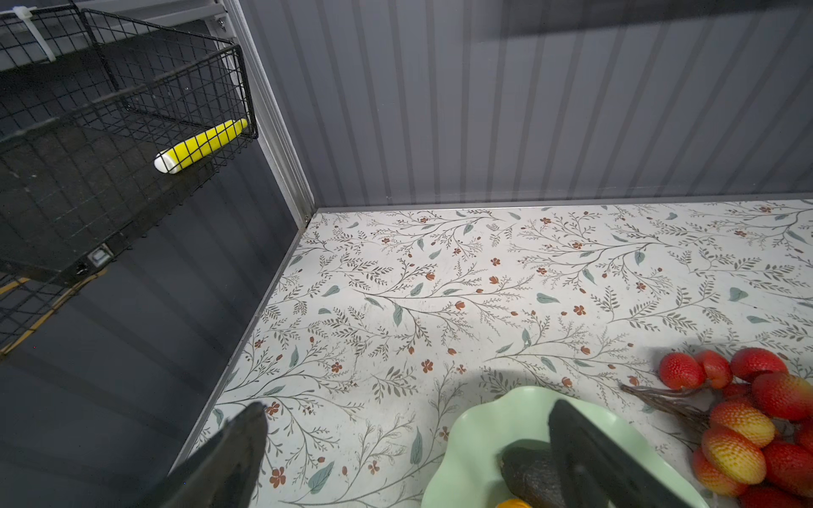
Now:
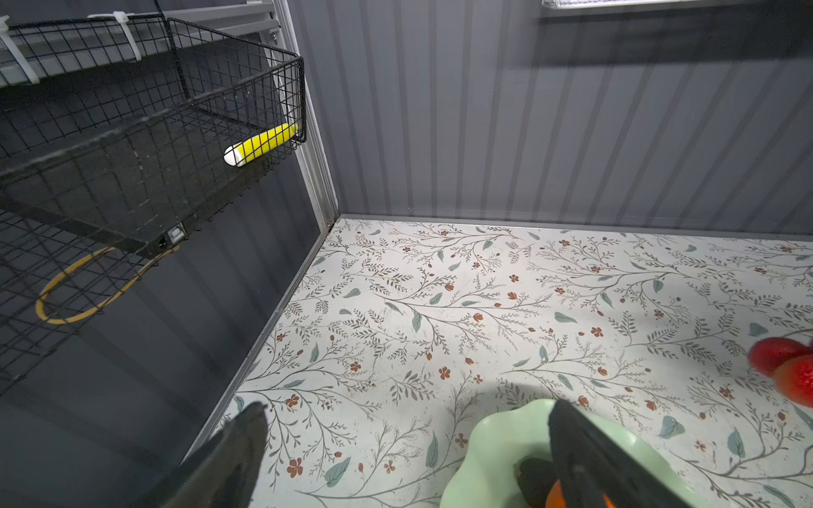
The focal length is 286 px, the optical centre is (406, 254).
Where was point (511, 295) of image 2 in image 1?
[492, 279]
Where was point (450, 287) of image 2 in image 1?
[431, 276]
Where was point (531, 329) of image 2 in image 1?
[513, 313]
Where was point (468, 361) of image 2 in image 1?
[450, 351]
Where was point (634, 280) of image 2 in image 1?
[616, 254]
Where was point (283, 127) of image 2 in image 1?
[226, 124]
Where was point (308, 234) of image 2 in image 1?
[284, 232]
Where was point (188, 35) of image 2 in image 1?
[108, 28]
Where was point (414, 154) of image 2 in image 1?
[387, 140]
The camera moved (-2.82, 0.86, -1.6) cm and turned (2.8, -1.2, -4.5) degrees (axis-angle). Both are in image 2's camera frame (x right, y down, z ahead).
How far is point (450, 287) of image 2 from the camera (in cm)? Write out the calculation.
Match in image 1: (431, 276)
Lens distortion: small
Corrected for the turn = (431, 276) rotated by (-2.8, 1.2, 4.5) degrees = (435, 292)
Shift in x = 435 - 450 = -15 px
Pixels from centre = 435 - 406 = 29 px
Depth = (focal length * move right - pixels from centre * move ahead) / shift = (286 * (-2.82) - 29 * (-1.6)) / (-15) = (-806.52 - (-46.4)) / (-15) = -760.12 / (-15) = 50.7 cm
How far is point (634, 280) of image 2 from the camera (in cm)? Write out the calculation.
Match in image 1: (616, 254)
Lens distortion: small
Corrected for the turn = (616, 254) rotated by (-2.8, 1.2, 4.5) degrees = (625, 285)
Shift in x = 625 - 634 = -9 px, too small to triangulate
Estimated depth ≈ 48.6 cm
